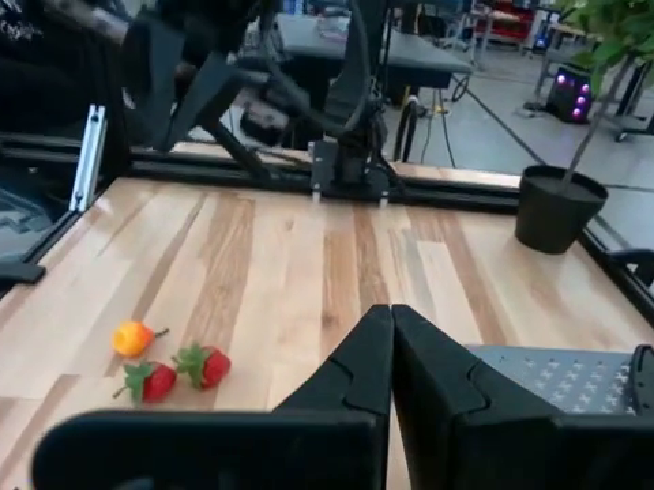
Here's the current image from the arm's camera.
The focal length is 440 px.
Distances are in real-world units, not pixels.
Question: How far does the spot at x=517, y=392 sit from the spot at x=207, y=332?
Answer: approximately 0.413 m

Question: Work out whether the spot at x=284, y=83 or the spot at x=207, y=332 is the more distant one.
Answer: the spot at x=207, y=332

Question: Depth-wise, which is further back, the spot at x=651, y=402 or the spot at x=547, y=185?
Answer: the spot at x=547, y=185

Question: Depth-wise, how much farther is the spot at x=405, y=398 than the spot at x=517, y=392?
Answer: approximately 0.022 m

